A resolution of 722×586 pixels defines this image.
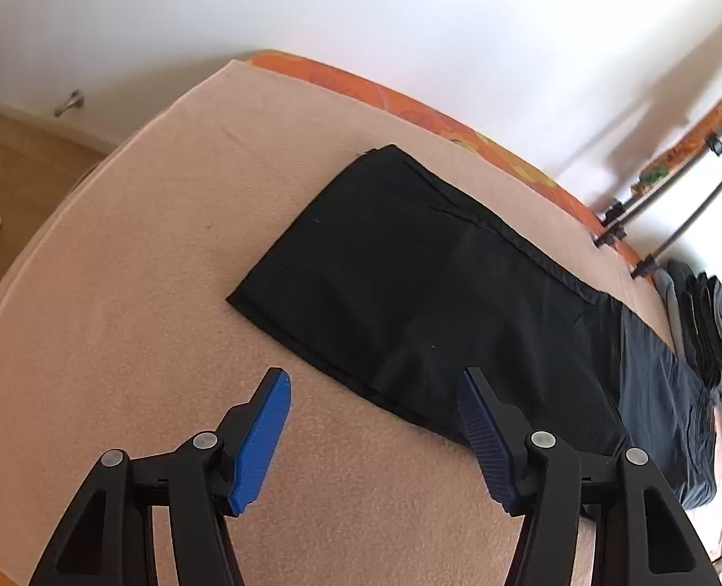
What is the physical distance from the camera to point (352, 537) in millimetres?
145

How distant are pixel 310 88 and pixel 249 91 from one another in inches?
2.92

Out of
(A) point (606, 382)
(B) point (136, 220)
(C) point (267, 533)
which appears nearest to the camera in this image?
(C) point (267, 533)

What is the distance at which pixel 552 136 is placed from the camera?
1.268 ft

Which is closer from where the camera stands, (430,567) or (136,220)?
(430,567)

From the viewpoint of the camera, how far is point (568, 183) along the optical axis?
438 millimetres

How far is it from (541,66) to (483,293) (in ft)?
1.05

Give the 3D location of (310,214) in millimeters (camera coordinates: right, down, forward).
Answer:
(-36, -56, 237)

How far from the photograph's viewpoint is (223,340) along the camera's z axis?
6.98 inches

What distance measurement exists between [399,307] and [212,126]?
226 millimetres

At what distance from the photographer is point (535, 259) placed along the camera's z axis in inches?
11.84

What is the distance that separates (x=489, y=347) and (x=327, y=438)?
13.3 cm

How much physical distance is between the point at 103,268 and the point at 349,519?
20.5cm

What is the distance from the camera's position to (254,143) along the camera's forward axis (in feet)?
0.86

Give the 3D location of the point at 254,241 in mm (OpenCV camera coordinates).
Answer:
(-71, -33, 215)

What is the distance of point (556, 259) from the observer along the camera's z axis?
326mm

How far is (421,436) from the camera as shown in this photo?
0.18m

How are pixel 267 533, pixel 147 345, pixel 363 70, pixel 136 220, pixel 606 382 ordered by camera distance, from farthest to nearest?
pixel 363 70
pixel 606 382
pixel 136 220
pixel 147 345
pixel 267 533

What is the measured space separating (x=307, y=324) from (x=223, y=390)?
62 mm

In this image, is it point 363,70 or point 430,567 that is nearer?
point 430,567

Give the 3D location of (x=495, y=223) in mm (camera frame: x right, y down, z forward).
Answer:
(131, -68, 308)

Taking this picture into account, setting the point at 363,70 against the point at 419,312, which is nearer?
the point at 419,312

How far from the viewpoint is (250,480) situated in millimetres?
71
